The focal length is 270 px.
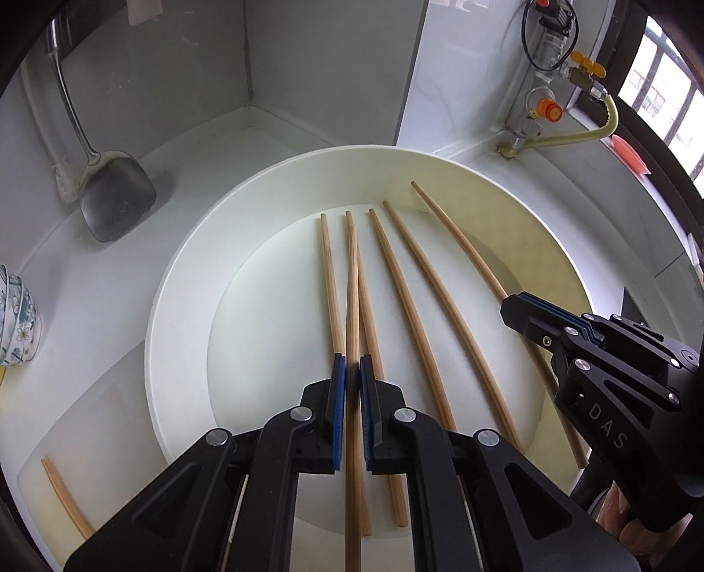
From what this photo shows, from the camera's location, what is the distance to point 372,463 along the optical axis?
64 millimetres

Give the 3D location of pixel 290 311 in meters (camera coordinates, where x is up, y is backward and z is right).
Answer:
(-0.012, -0.181, -0.042)

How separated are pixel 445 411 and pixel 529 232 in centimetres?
15.6

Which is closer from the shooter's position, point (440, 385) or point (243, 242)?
point (440, 385)

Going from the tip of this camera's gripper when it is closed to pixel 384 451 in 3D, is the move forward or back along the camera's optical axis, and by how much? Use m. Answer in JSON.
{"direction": "back", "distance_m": 0.065}

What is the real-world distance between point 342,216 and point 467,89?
19.7cm

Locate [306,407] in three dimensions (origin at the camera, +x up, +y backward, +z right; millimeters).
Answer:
(-36, -80, -15)

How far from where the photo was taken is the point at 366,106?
0.194 meters

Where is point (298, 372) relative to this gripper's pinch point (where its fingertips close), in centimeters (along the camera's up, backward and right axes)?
(-1.4, -3.3, -3.4)

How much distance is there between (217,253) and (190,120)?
0.265 m

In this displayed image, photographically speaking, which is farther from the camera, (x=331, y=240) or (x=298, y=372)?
(x=331, y=240)

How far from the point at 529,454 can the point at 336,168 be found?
264mm

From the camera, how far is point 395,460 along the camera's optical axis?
6.4 centimetres

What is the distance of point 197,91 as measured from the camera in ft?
0.768

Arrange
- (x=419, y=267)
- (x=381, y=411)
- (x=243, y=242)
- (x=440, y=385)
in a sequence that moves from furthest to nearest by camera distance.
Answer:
(x=419, y=267) → (x=243, y=242) → (x=440, y=385) → (x=381, y=411)

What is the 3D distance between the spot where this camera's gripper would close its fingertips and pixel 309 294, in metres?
0.073

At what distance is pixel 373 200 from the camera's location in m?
0.227

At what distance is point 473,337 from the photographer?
0.603ft

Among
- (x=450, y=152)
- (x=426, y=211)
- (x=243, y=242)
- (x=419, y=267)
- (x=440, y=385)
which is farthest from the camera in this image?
(x=450, y=152)

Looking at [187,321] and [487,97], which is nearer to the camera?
[187,321]

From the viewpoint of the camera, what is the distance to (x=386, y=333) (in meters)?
0.179

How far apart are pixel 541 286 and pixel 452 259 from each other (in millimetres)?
84

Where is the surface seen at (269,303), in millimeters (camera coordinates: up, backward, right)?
(-6, -182, -57)

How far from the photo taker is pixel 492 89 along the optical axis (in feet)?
0.757

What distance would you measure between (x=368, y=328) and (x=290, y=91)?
0.282 m

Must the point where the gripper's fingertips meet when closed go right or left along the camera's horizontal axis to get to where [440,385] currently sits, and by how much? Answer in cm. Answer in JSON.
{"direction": "right", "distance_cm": 5.8}

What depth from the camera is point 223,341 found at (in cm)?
16.6
